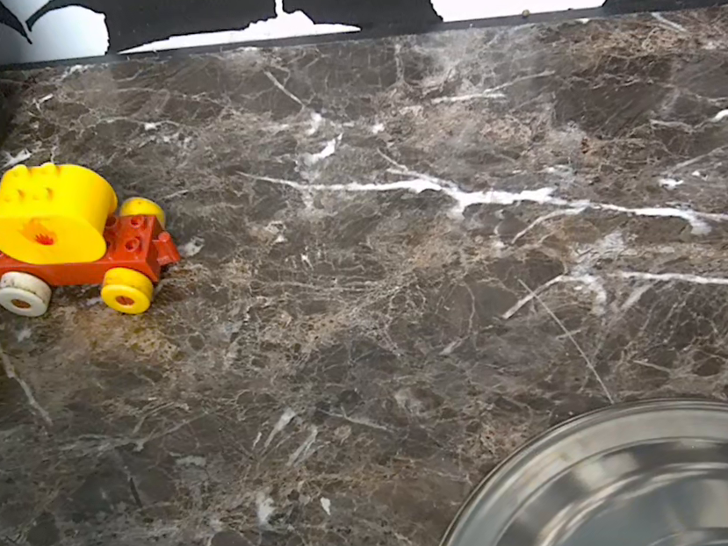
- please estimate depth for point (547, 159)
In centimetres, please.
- 38.8 centimeters
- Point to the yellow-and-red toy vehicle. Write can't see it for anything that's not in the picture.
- (56, 240)
